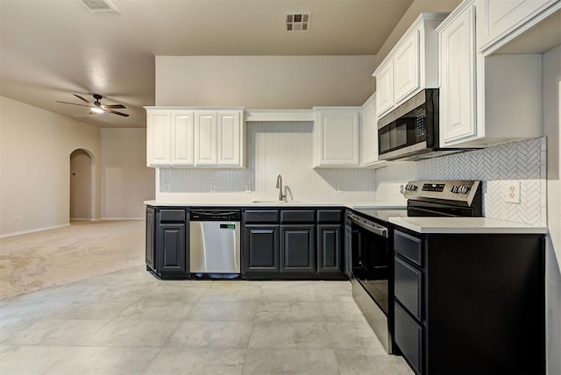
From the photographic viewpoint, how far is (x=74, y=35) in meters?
3.71

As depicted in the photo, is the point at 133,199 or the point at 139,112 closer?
the point at 139,112

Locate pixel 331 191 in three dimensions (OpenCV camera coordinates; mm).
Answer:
(722, 56, 4207)

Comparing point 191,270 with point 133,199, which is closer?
point 191,270

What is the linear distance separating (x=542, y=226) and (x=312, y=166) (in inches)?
112

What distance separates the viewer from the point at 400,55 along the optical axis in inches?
93.0

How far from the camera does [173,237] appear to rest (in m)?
3.54

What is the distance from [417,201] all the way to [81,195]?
969cm

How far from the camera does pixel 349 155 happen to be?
3789 mm

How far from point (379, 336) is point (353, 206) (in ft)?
4.12

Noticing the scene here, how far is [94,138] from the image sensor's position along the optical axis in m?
8.86

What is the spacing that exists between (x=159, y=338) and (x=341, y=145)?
2.82 m

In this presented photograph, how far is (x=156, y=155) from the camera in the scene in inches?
152

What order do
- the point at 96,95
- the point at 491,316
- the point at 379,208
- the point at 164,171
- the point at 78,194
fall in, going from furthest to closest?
the point at 78,194, the point at 96,95, the point at 164,171, the point at 379,208, the point at 491,316

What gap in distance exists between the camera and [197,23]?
3.46m

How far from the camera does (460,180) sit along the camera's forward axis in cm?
210

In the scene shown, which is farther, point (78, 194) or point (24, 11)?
point (78, 194)

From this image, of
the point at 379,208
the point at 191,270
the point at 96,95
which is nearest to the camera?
the point at 379,208

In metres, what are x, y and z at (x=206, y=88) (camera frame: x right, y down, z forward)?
(-1.06, -1.42, 4.29)

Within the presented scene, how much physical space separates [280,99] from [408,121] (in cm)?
238

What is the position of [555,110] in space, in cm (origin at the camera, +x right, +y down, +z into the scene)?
(135, -38, 147)

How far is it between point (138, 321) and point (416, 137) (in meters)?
2.63

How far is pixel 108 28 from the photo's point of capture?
3557 millimetres
